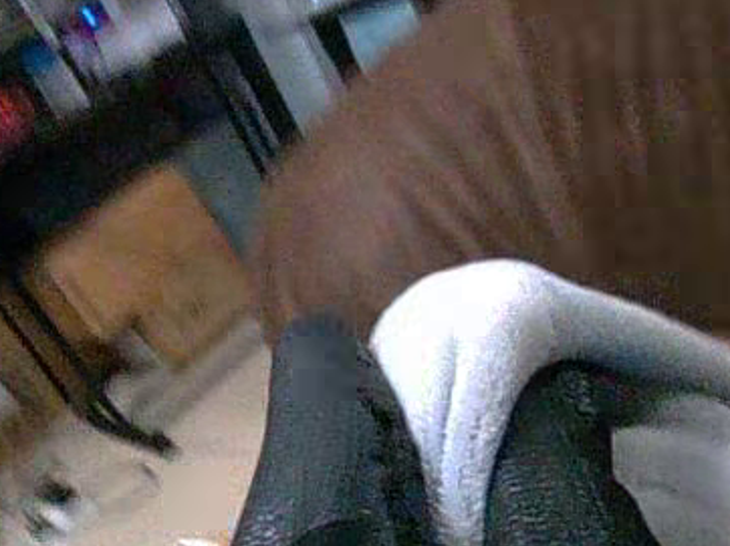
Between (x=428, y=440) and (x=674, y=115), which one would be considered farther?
(x=674, y=115)

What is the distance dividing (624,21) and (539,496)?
2.166 ft

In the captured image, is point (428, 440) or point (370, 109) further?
point (370, 109)

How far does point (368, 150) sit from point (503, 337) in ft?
2.251

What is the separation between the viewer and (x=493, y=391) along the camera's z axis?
0.072 metres

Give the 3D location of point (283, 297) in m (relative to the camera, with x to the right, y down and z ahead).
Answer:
(-0.076, 0.023, 0.759)

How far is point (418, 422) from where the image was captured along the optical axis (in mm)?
72

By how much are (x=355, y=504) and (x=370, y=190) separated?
0.692 meters

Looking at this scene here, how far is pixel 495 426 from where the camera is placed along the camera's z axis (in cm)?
7.0

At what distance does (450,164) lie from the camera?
0.741 m

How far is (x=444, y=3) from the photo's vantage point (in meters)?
0.783

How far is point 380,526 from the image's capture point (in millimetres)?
60

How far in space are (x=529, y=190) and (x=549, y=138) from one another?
0.049 meters

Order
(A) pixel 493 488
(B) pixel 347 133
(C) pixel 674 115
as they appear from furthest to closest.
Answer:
1. (B) pixel 347 133
2. (C) pixel 674 115
3. (A) pixel 493 488

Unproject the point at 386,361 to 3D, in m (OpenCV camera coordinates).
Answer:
(0.002, 0.009, 0.080)

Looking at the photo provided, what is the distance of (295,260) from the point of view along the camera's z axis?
2.468ft

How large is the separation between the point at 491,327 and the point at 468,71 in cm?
69.1

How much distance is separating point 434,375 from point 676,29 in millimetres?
628

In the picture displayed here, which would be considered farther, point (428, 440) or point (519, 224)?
point (519, 224)

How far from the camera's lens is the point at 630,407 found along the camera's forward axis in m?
0.099

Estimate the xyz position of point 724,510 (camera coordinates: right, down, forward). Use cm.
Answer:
(4.3, 2.8, 9.7)

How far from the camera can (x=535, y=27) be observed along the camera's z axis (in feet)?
2.334

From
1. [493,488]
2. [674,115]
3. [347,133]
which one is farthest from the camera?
[347,133]
